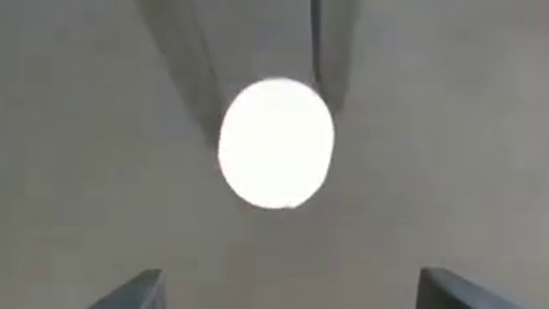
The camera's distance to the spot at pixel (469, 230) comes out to 288 mm.
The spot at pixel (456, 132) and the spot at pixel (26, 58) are 215 mm apart.
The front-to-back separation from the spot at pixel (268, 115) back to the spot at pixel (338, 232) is 153 mm.
